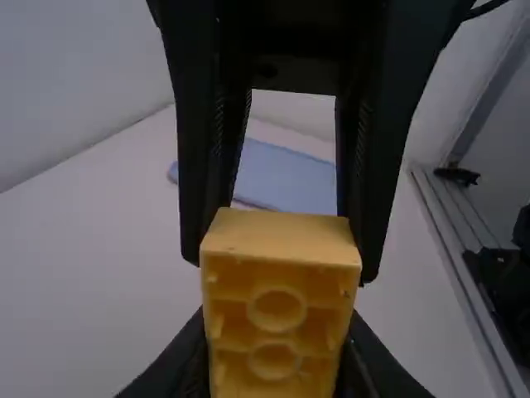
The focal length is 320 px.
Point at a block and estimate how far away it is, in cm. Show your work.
Pixel: (280, 273)
Edge pixels: (203, 303), (353, 303)
Apparent size = 353 - 203 = 150 px
Physical size ≈ 3.3 cm
Depth = focal length * physical size / apparent size = 320 * 3.3 / 150 = 7.0 cm
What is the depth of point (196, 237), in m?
0.074
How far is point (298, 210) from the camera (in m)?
0.582
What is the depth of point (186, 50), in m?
0.068
